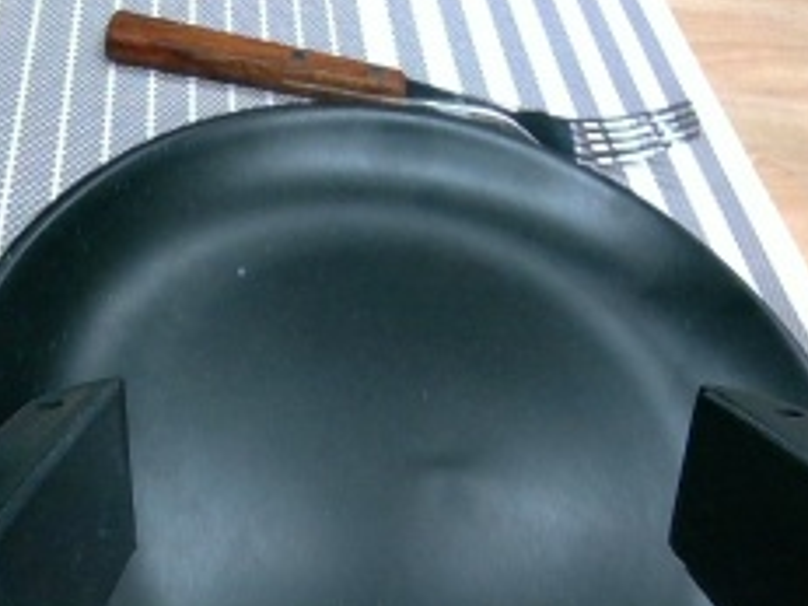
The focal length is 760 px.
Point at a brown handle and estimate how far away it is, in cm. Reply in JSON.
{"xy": [180, 47], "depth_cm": 24.3}
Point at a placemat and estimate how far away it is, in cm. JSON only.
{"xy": [8, 110], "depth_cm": 22.5}
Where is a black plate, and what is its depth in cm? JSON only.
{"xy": [410, 327], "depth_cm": 20.5}
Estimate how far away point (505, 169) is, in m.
0.223
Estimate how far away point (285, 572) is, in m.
0.165
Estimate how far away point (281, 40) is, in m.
0.270
